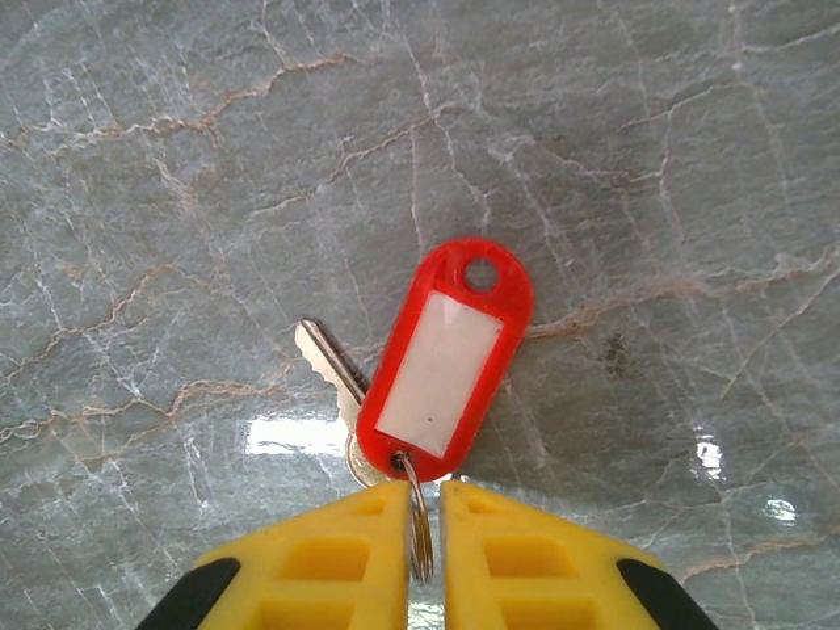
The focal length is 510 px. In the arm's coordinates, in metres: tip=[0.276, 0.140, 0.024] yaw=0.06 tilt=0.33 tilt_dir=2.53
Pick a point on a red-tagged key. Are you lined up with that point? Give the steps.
Red-tagged key: at (444, 357)
Where the gripper would land: (435, 484)
Error right in the picture ≈ 0.002 m
Error up in the picture ≈ 0.026 m
Picture right, in the arm's axes = (cos(yaw), sin(yaw)) = (cos(0.06), sin(0.06)) = (0.998, 0.060)
Picture up, in the arm's axes = (-sin(yaw), cos(yaw)) = (-0.060, 0.998)
Move = error right × picture right + error up × picture up = 0.002 × (0.998, 0.060) + 0.026 × (-0.060, 0.998) = (0.000, 0.026) m
Goal = tip + move = (0.276, 0.140) + (0.000, 0.026) = (0.276, 0.166) m
Length of the move = √(0.000² + 0.026²) = 0.026 m
Lined up (within 0.02 m)? 0.026 ≥ 0.02, so no
